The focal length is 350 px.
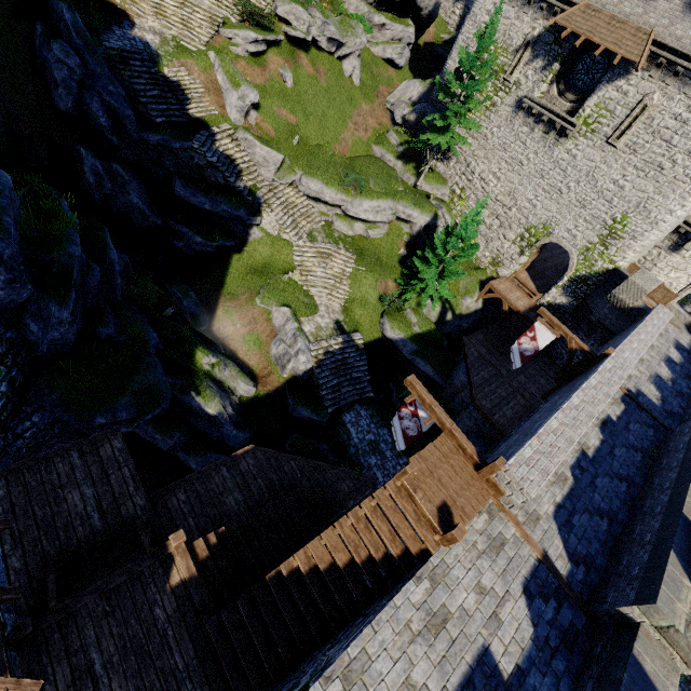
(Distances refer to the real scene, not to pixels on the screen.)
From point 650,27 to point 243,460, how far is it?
2942 centimetres

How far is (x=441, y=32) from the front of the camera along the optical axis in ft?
120

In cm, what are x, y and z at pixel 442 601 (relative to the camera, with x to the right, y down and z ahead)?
(204, 540, 728)

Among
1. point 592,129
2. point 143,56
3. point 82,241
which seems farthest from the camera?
point 592,129

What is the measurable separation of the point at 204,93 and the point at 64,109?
7661mm

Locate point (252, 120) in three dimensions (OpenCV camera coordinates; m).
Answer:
(-6.05, -14.59, 22.39)

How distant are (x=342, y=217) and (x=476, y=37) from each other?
1327 cm

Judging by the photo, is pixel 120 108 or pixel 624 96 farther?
pixel 624 96

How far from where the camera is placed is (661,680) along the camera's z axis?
22.3 feet

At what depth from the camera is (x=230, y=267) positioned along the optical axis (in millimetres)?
21891

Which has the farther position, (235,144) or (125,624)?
(235,144)

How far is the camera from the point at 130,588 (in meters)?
7.85

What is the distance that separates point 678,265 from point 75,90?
36.9m

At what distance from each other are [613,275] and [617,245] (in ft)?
6.18

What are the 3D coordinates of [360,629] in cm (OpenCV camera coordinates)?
(28, 549, 667)

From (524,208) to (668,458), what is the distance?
19.3 m

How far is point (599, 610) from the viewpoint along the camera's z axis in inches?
317

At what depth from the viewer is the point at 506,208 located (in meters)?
26.1

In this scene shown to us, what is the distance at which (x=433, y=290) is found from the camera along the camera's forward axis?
23.3 meters

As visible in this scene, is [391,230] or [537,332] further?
[391,230]

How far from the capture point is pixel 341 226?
25047 millimetres

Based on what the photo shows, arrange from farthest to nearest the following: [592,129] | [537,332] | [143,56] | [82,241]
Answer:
1. [592,129]
2. [143,56]
3. [537,332]
4. [82,241]

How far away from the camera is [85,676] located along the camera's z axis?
684 cm
